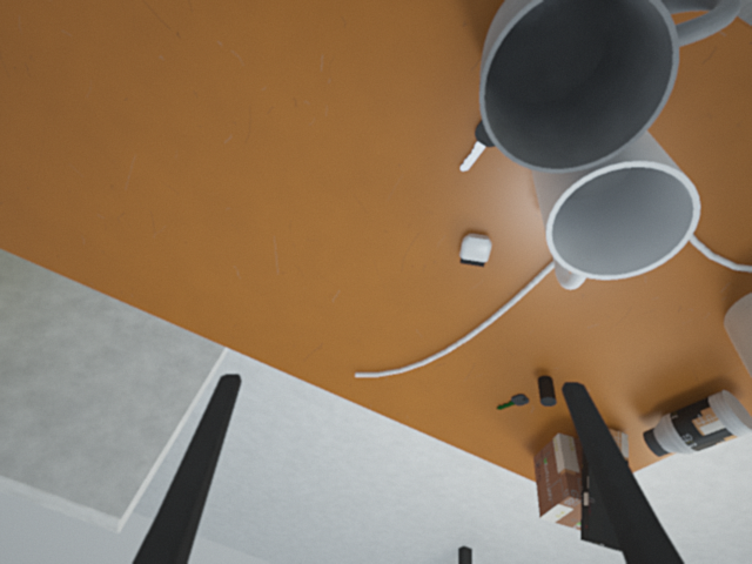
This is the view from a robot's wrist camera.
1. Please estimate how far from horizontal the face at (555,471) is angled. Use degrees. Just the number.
90
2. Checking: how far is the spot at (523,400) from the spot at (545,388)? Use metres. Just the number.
0.052
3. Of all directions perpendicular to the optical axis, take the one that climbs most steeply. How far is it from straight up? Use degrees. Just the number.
49
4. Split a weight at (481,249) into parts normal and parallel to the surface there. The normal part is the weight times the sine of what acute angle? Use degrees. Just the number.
88
